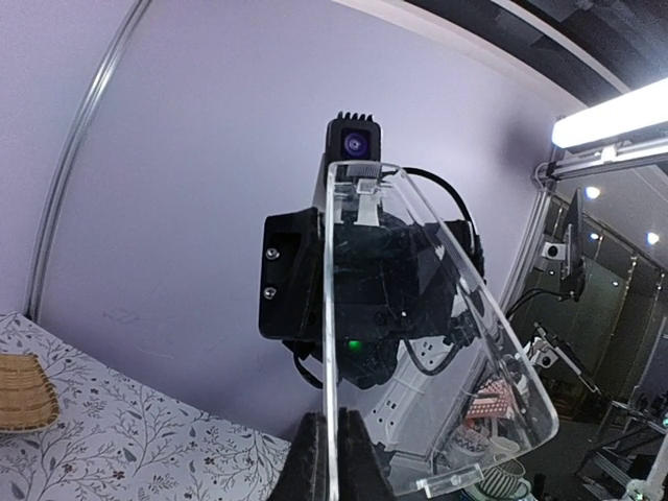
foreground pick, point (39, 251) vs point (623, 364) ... point (39, 251)
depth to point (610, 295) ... 3.349 meters
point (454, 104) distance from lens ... 0.699 meters
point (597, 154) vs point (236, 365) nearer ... point (597, 154)
